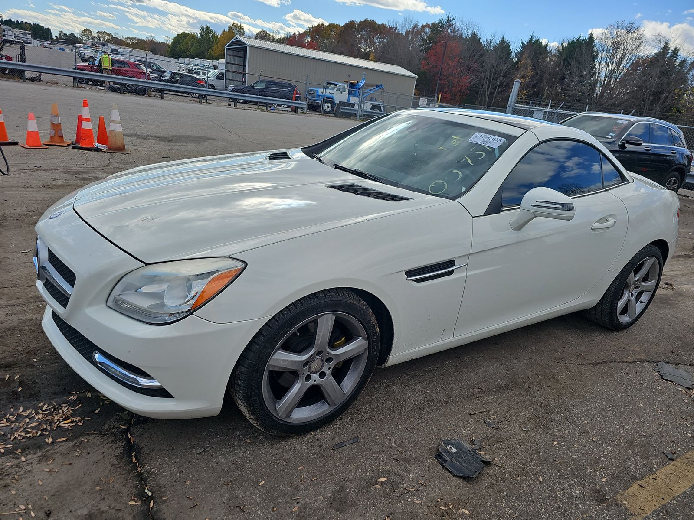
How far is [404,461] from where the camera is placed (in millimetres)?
2305

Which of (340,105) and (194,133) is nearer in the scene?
(194,133)

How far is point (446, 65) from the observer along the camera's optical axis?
63.5 meters

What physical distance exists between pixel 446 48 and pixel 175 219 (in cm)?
6668

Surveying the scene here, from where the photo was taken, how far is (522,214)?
9.02 feet

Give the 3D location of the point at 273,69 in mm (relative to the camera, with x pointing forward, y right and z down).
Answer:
(40438, -6122, -15932)

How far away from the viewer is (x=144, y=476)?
6.69 ft

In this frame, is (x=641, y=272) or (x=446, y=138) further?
(x=641, y=272)

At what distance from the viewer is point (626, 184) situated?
3701 mm

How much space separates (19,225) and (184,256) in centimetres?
363

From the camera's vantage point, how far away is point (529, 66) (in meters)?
59.3

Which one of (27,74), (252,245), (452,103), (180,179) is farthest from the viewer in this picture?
(452,103)

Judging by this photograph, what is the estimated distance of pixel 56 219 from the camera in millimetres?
2426

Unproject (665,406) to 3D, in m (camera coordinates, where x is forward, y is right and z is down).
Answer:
(3.08, 2.03, 0.93)

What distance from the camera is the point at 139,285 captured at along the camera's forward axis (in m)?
1.96

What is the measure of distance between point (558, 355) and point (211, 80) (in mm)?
37173

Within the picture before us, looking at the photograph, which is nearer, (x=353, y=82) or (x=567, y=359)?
(x=567, y=359)

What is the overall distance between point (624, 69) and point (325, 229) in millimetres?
51821

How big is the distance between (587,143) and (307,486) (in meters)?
2.99

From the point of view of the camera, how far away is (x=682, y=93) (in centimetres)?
3500

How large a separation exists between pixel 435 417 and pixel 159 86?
23.6 meters

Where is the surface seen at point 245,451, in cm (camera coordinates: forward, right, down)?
(225, -47, 89)

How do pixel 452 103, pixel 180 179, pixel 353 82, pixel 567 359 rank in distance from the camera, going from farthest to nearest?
pixel 452 103, pixel 353 82, pixel 567 359, pixel 180 179
